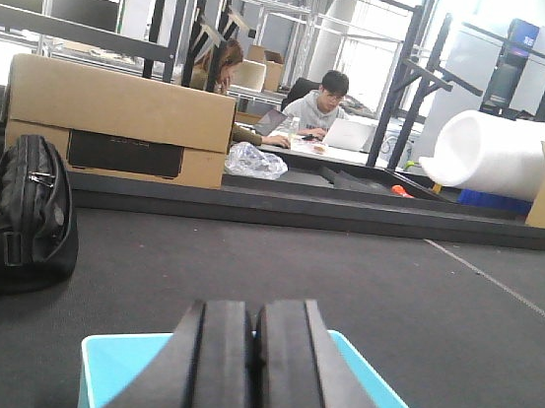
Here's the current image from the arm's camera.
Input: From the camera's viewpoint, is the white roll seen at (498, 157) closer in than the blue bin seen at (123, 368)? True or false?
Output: False.
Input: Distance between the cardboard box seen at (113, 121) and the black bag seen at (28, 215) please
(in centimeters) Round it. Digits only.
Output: 37
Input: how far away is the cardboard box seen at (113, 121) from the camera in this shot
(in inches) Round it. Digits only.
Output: 38
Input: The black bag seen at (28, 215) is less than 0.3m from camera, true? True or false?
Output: False.
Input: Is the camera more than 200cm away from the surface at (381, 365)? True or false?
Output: False.
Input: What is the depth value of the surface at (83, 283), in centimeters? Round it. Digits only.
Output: 73
